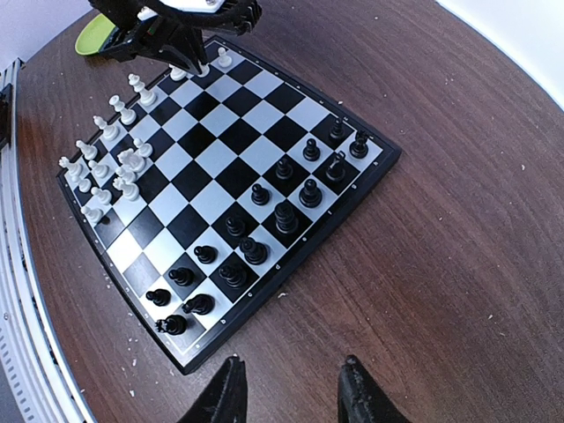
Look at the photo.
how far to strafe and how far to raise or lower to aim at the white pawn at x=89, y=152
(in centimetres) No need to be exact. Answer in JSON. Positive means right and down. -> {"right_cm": -23, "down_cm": -3}
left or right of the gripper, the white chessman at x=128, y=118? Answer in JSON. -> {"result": "left"}
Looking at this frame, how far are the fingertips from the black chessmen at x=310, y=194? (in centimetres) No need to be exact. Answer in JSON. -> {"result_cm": 16}
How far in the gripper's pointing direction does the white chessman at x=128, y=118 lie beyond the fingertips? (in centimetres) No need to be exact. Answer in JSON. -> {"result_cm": 25}
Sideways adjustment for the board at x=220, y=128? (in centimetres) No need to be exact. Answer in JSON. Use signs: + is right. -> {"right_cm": -7}
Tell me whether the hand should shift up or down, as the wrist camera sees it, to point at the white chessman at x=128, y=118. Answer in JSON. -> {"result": "up"}
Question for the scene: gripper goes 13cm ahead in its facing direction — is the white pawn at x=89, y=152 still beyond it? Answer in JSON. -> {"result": true}
